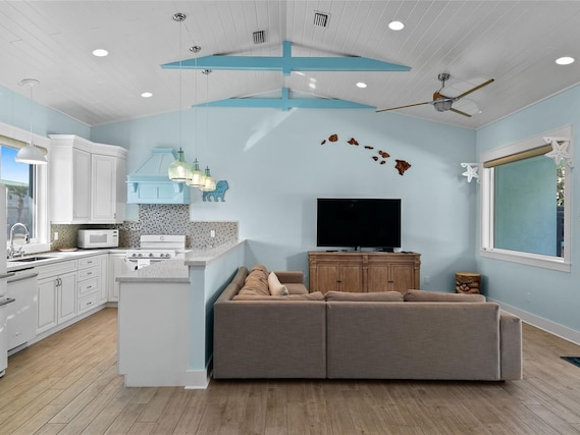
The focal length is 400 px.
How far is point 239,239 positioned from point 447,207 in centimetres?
356

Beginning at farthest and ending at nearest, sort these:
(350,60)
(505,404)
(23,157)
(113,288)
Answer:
1. (113,288)
2. (350,60)
3. (23,157)
4. (505,404)

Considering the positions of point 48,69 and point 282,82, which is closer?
point 48,69

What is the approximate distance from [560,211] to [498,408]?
3169 millimetres

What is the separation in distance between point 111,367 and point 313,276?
3.41 m

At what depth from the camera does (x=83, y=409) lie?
2.83m

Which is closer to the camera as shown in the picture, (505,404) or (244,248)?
(505,404)

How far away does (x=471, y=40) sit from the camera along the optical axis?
399 centimetres

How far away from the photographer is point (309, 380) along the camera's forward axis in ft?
10.8

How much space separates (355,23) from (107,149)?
4174 mm

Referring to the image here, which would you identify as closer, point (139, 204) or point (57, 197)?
point (57, 197)

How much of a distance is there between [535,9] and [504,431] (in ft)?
10.6

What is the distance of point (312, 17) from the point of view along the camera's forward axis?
444cm

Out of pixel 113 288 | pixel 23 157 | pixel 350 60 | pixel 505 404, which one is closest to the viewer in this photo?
pixel 505 404

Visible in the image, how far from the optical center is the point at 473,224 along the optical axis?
266 inches

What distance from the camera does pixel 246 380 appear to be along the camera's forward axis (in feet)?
10.8

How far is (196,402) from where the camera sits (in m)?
2.91

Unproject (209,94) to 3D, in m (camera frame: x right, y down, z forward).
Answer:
(-1.29, -1.97, 6.36)

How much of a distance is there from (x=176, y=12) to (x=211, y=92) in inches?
94.9

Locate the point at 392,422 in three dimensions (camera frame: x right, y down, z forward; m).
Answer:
(0.68, 1.35, 2.65)

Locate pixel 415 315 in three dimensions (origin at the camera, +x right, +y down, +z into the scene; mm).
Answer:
(1003, 783, 3211)

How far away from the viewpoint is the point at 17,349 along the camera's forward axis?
3.97 m

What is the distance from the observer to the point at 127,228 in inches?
263
